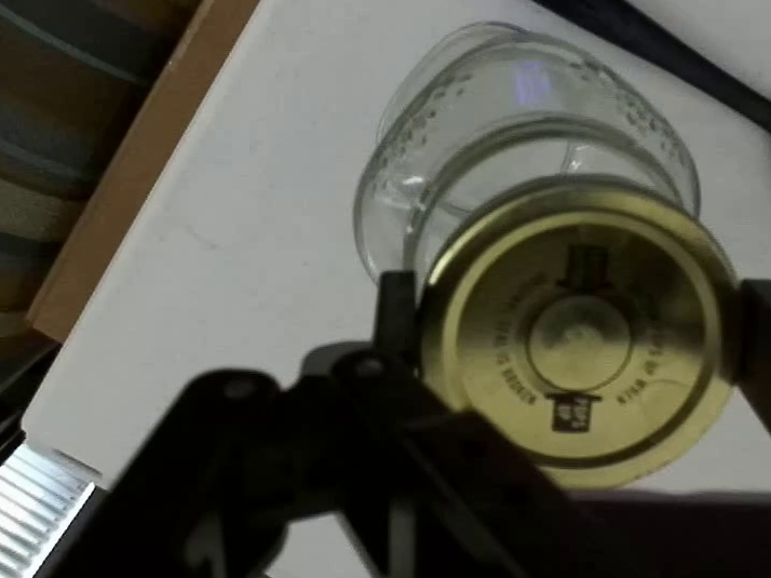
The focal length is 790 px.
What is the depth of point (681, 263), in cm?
15.1
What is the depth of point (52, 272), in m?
0.388
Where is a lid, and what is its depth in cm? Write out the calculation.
Location: (581, 285)
Endpoints: (459, 232), (716, 415)
Size in pixels = sqrt((716 - 459)^2 + (415 - 232)^2) = 315 px
True size ≈ 6.2 cm
Depth = focal length * true size / size in pixels = 790 * 6.2 / 315 = 15.5 cm
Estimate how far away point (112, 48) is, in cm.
36.7
